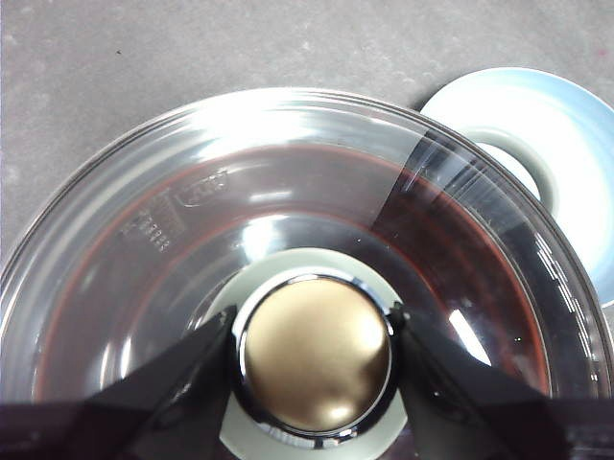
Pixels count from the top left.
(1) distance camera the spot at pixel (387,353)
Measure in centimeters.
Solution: ~11.1 centimeters.
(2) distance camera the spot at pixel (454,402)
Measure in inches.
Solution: ~3.5 inches.
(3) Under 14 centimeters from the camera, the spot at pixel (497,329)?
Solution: Nope.
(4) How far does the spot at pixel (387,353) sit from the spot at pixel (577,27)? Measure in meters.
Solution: ~0.437 meters.
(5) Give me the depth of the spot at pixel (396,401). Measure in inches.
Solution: ~4.9 inches.
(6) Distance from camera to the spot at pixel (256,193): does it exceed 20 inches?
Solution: Nope.
